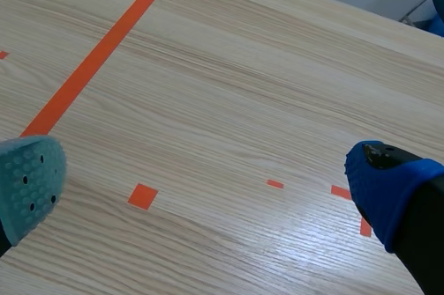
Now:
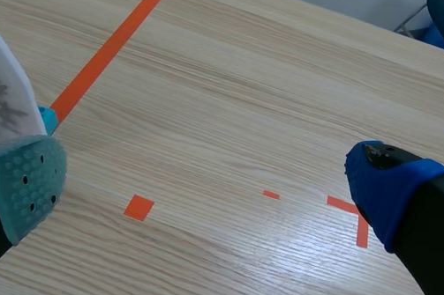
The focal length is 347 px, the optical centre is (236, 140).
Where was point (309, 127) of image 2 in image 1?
[313, 116]
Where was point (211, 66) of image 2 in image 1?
[214, 56]
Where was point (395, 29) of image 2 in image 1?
[400, 20]
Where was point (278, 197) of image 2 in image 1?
[282, 186]
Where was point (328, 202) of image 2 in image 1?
[332, 192]
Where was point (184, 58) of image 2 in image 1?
[187, 48]
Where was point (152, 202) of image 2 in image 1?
[156, 191]
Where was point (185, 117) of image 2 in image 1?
[189, 107]
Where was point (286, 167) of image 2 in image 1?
[290, 157]
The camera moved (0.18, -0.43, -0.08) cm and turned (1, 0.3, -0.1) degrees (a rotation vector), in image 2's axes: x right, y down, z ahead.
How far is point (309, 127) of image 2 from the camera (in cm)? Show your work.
Same point in image 1: (313, 116)
Lens distortion: small
Corrected for the turn = (313, 116) rotated by (-1, -0.3, 0.1) degrees = (311, 122)
Shift in y = 122 - 127 = -5 px, too small to triangulate
Depth ≈ 38.0 cm
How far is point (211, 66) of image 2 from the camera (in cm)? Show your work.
Same point in image 1: (214, 56)
Lens distortion: small
Corrected for the turn = (214, 56) rotated by (-1, -0.3, 0.1) degrees = (212, 62)
Shift in y = 62 - 66 = -4 px, too small to triangulate
Depth ≈ 40.3 cm
